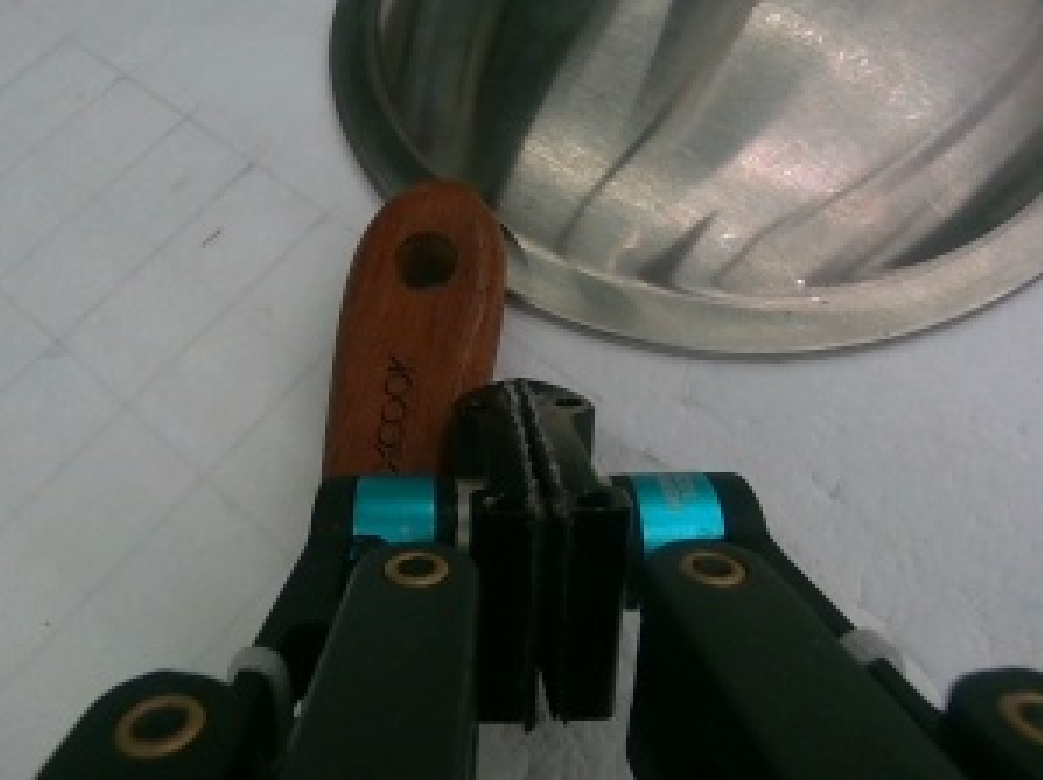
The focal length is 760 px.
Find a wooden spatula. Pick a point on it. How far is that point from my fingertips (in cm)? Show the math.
Where the fingertips would meet: pixel (497, 463), depth ~ 11.2 cm
Wooden spatula: pixel (404, 344), depth ~ 10.5 cm
Forward = object depth - fingertip depth = 10.5 - 11.2 = -0.7 cm
Right of the fingertips ~ -1.3 cm
Down from the fingertips ~ -1.7 cm
Total distance = sqrt(forward**2 + right**2 + down**2) = sqrt((-0.7)**2 + (-1.3)**2 + (-1.7)**2) = 2.3 cm
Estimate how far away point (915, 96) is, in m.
0.13
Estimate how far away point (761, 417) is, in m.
0.11
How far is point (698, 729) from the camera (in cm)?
5.8
